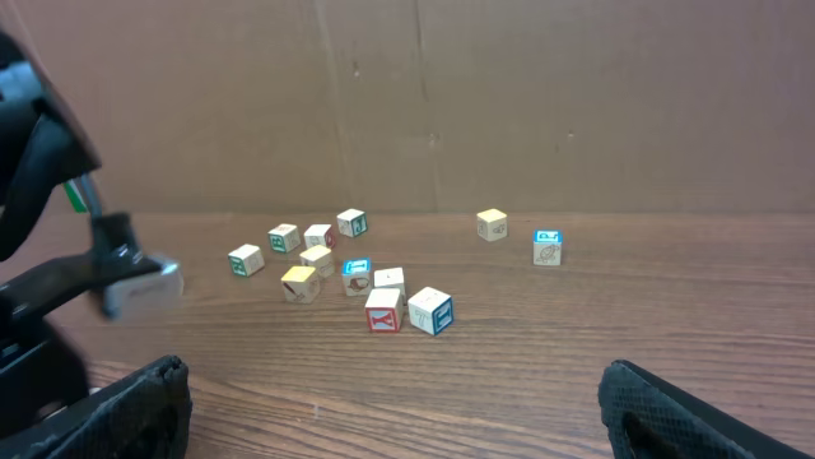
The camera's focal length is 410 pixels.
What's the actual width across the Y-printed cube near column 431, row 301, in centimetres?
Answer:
4 cm
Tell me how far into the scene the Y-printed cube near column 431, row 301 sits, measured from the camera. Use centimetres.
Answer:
39 cm
